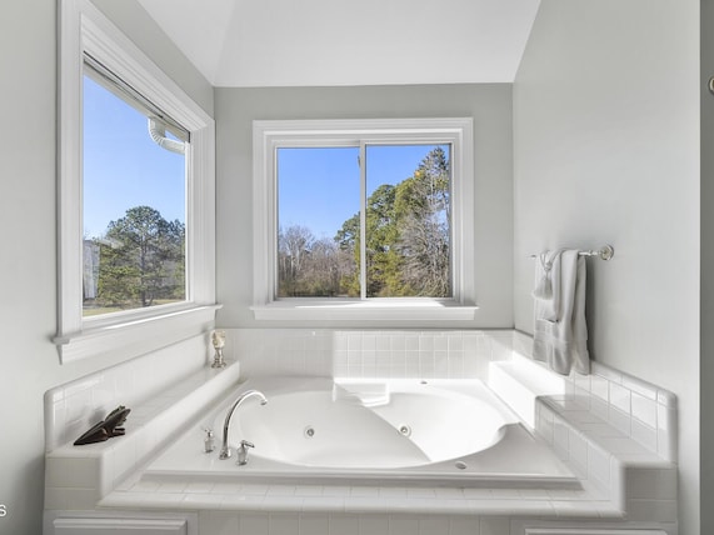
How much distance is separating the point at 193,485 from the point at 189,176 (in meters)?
1.65

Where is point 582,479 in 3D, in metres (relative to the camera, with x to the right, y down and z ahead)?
(0.75, 0.70, 1.25)

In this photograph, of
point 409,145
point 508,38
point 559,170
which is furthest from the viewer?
point 409,145

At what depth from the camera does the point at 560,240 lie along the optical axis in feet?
5.63

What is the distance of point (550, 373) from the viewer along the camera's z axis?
174 cm

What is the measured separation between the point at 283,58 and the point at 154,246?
50.3 inches

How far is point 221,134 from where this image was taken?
7.85ft

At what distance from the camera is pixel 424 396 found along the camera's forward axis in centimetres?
213

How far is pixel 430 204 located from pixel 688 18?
1.52 meters

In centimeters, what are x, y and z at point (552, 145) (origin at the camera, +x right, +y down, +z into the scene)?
(93, -58, 180)

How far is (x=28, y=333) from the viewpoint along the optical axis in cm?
114

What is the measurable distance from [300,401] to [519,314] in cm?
135

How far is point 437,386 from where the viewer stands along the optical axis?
2.20 metres

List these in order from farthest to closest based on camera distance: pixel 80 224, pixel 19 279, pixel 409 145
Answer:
pixel 409 145 → pixel 80 224 → pixel 19 279

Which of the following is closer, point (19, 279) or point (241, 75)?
point (19, 279)

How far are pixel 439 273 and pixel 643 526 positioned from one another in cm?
158

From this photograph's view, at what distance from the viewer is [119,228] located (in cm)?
164

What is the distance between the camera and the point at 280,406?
208 centimetres

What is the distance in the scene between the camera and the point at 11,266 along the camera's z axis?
1.08 meters

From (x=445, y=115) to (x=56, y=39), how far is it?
73.2 inches

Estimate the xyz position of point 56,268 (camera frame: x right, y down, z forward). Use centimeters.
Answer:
(-95, 0, 124)

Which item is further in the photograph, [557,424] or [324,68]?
[324,68]
